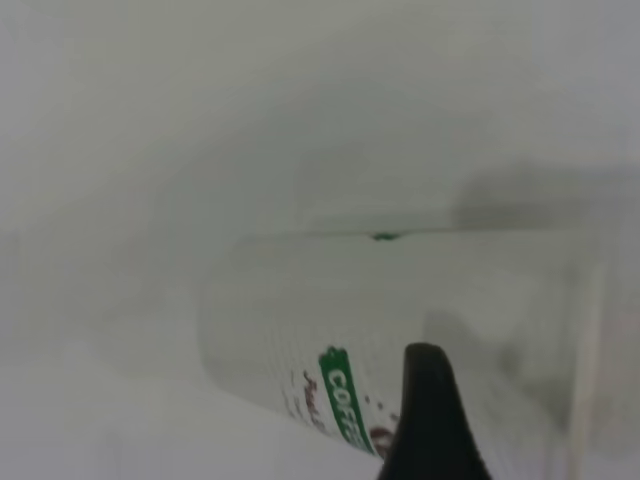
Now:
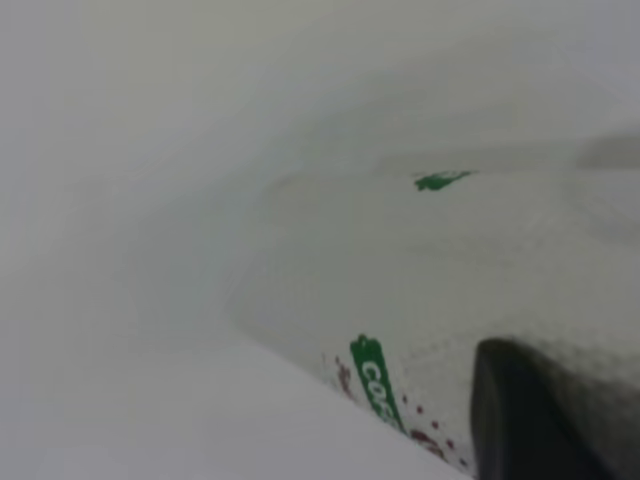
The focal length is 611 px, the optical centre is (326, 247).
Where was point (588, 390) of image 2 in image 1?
on the gripper
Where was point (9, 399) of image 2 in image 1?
out of view
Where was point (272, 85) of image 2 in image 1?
[190, 159]
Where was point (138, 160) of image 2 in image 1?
[60, 220]
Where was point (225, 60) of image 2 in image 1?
[147, 135]
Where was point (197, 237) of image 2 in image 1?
[118, 290]
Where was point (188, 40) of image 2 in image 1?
[112, 116]
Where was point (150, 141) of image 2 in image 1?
[72, 203]
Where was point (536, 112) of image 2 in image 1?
[406, 192]
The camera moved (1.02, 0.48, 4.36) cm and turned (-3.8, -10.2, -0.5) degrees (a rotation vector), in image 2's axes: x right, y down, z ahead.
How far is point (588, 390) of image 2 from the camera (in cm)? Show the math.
In image 1: it moves with the camera, so can't triangulate
Estimated depth ≈ 11.2 cm
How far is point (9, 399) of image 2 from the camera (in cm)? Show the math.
In image 1: out of view, so can't triangulate
Estimated depth ≈ 34.5 cm
